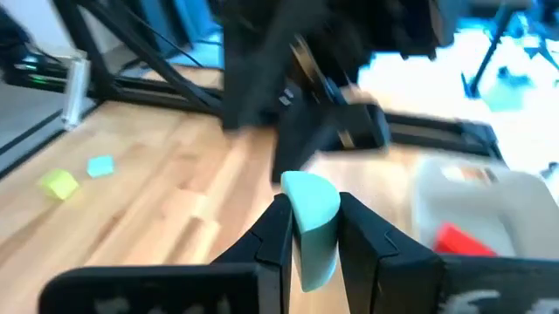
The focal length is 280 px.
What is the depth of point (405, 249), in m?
0.07
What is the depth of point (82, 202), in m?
0.40
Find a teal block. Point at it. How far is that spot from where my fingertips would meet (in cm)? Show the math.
Where the fingertips would meet: at (312, 205), depth ≈ 10.9 cm
Teal block: at (311, 217), depth ≈ 9.0 cm
Forward = object depth - fingertip depth = 9.0 - 10.9 = -1.9 cm
Right of the fingertips ≈ -0.2 cm
Down from the fingertips ≈ 0.1 cm
Straight-line distance = √(forward² + right² + down²) = √((-1.9)² + (-0.2)² + 0.1²) = 1.9 cm
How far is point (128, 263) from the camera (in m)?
0.33
